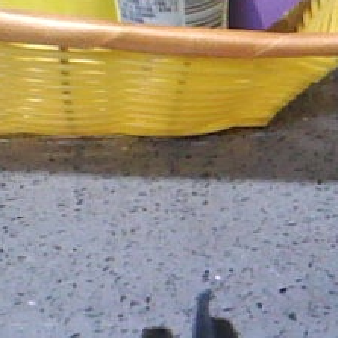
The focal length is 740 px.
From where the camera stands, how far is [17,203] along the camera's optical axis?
0.265 meters

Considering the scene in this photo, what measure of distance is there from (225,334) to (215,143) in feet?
0.632

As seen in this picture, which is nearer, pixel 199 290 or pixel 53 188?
pixel 199 290

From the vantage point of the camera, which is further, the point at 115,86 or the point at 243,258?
the point at 115,86

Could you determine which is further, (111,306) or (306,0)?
(306,0)

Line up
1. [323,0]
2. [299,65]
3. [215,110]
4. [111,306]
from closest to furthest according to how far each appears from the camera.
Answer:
1. [111,306]
2. [299,65]
3. [215,110]
4. [323,0]

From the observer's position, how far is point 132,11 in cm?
27.6

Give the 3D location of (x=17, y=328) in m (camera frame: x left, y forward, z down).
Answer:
(0.043, 0.212, 0.045)

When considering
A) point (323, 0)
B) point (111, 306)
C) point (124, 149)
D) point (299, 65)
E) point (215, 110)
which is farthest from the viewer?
point (323, 0)

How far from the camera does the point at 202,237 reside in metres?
0.244

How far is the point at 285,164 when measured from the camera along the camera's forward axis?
28.1 cm

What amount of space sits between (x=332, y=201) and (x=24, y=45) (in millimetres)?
117

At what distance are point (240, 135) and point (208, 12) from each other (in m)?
0.053

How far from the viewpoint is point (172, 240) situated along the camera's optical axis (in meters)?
0.243

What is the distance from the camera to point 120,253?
23.9 centimetres

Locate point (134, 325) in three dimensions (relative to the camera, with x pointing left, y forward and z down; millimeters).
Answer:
(10, 211, 44)

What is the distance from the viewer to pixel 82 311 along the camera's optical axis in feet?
0.709

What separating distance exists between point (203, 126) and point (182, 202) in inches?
1.46

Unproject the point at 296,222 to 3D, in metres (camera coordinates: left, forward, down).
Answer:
(-0.043, 0.250, 0.018)

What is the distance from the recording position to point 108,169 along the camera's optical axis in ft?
0.928

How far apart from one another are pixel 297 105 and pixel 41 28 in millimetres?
128

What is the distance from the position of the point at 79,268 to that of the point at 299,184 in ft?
0.286

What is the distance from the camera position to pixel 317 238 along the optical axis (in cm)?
24.1
